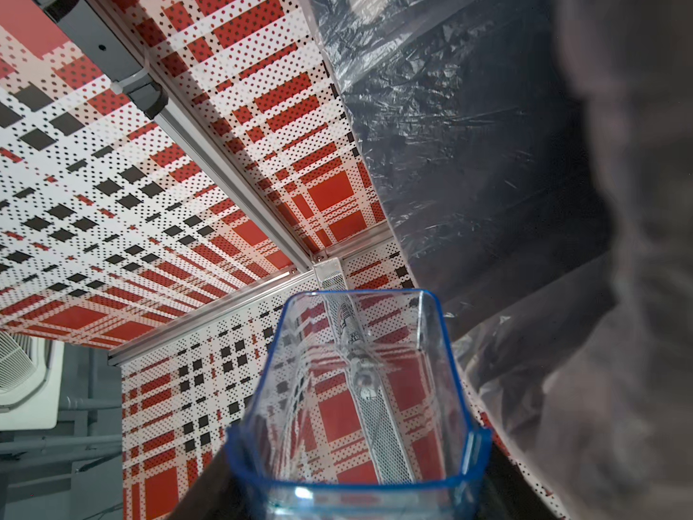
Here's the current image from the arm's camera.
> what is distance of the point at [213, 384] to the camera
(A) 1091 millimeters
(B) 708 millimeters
B
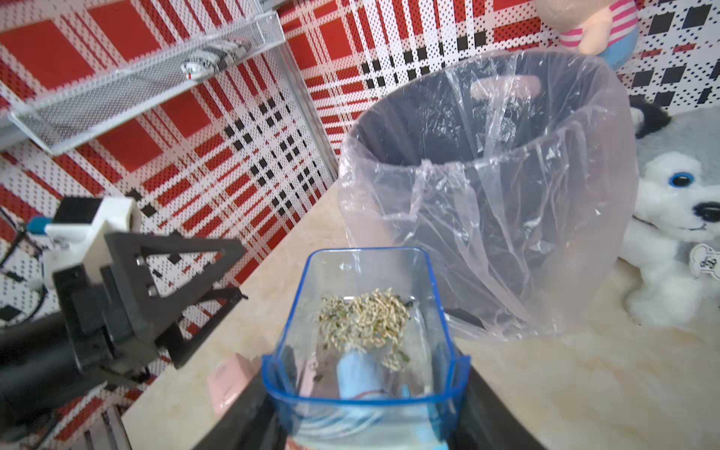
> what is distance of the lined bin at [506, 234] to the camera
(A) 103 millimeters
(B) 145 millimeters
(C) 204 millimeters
C
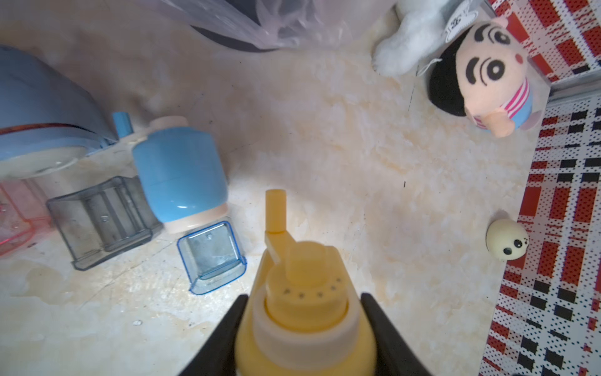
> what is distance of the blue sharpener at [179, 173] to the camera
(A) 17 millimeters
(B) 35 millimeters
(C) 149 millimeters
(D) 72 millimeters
C
